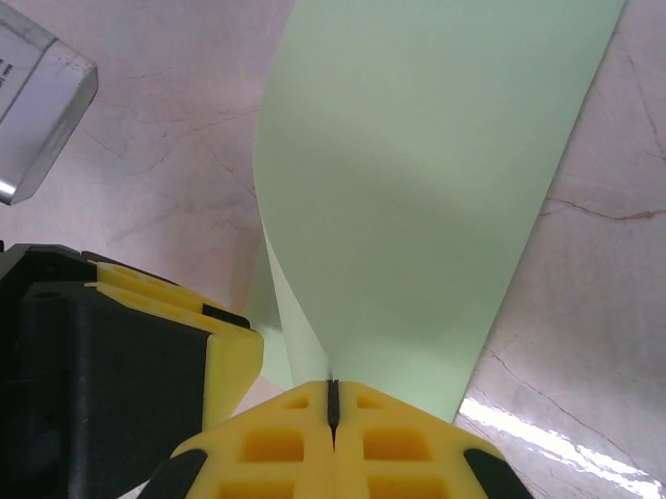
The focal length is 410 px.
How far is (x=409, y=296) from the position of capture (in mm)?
141

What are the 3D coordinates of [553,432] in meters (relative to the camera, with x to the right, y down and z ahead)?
(0.068, 0.055, 0.122)

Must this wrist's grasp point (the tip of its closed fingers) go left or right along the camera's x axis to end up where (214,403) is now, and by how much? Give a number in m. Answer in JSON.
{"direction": "left", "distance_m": 0.036}

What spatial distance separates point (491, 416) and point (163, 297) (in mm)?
120

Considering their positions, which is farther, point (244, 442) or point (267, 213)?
point (267, 213)

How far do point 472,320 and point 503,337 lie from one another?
0.033 feet

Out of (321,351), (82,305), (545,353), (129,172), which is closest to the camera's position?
(82,305)

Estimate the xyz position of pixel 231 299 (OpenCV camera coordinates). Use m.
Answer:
(-0.044, 0.022, 0.187)

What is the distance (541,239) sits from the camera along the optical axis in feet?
0.40

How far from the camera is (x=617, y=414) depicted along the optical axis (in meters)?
0.11

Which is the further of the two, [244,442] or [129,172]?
[129,172]

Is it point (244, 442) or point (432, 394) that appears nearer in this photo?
point (244, 442)

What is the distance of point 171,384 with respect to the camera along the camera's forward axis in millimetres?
116

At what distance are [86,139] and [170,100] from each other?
0.252 feet

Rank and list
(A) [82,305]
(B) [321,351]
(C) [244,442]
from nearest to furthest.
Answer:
(C) [244,442]
(A) [82,305]
(B) [321,351]

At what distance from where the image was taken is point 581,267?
0.380 ft

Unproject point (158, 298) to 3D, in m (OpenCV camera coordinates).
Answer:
(-0.062, 0.018, 0.149)

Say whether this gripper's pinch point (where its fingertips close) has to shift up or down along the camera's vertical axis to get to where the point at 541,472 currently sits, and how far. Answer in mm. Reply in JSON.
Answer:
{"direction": "down", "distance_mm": 33}

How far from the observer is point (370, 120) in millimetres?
145

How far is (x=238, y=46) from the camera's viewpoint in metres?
0.18

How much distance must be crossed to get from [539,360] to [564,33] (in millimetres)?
95

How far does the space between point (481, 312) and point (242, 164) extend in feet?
0.38

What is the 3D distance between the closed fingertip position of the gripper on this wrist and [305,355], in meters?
0.07

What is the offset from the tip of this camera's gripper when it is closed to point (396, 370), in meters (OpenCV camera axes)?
(0.023, 0.007, 0.051)

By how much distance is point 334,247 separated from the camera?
0.16 meters

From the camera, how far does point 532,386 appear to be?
0.12 meters
